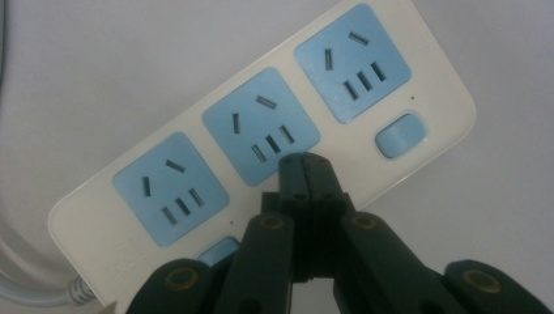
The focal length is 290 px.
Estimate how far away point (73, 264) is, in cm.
11.0
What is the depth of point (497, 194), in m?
0.140
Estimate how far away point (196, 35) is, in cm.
13.4
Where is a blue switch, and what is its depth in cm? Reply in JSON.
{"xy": [403, 134], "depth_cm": 10.8}
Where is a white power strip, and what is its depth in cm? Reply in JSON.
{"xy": [354, 96], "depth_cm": 10.7}
